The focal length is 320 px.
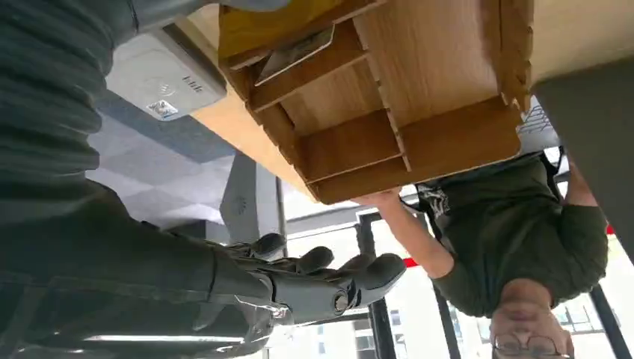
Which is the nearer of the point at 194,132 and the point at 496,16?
the point at 496,16

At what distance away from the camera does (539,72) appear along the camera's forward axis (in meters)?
0.398

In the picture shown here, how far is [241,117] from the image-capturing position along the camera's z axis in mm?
399

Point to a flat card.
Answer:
(295, 54)

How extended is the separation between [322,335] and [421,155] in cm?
328.9

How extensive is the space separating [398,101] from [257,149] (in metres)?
0.248

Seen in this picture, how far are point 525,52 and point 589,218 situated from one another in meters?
0.836

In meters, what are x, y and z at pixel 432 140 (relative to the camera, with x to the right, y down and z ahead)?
(0.108, -0.039, 0.305)

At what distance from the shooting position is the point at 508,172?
3.096 ft

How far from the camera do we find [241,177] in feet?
4.744

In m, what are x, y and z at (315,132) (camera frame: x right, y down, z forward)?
(-0.003, -0.050, 0.328)

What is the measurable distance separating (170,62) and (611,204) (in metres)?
0.440

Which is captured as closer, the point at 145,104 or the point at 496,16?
the point at 496,16

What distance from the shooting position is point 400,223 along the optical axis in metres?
0.740

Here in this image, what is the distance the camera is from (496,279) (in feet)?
2.810

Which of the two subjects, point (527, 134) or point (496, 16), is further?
point (527, 134)

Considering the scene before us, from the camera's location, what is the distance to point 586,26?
340mm

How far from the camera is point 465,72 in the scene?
0.908ft
